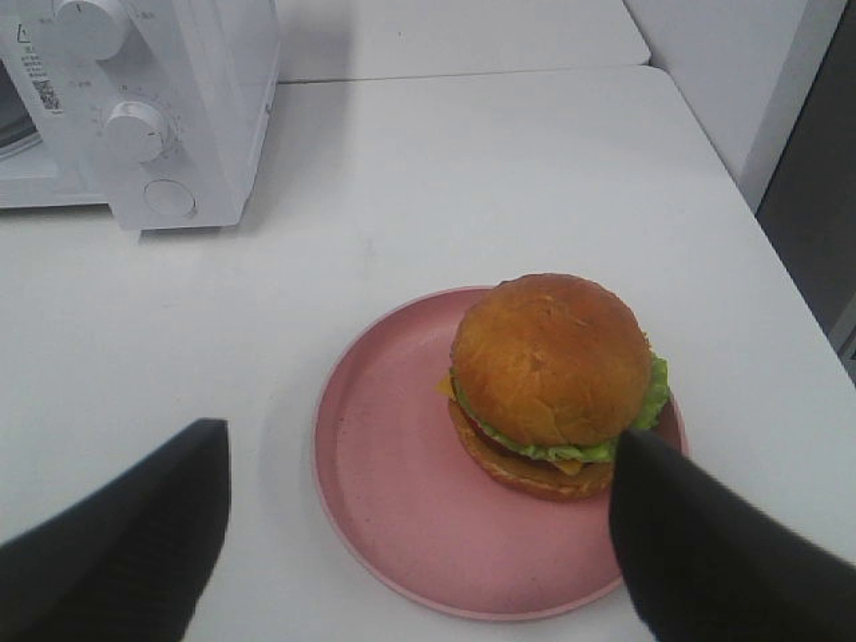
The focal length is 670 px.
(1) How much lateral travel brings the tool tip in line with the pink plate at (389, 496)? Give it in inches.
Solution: Left by 0.7 in
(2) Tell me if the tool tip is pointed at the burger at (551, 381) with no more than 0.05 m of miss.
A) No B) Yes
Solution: A)
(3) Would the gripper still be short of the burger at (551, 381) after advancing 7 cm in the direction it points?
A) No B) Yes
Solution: B)
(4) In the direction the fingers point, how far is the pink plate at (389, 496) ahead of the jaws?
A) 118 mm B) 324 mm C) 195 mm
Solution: C)
